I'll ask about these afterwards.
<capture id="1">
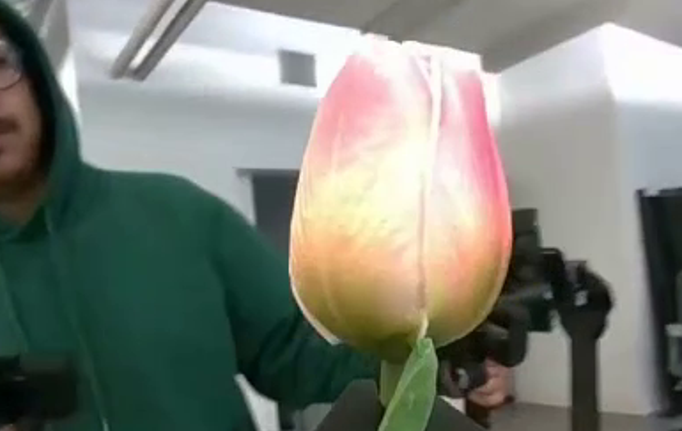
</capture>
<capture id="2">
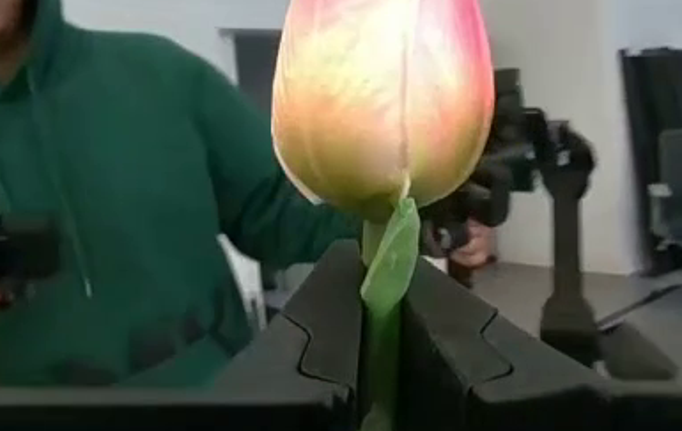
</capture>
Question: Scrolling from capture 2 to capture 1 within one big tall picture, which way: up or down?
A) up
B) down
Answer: A) up

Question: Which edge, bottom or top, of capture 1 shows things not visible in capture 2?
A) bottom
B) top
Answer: B) top

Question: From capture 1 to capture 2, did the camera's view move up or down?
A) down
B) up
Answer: A) down

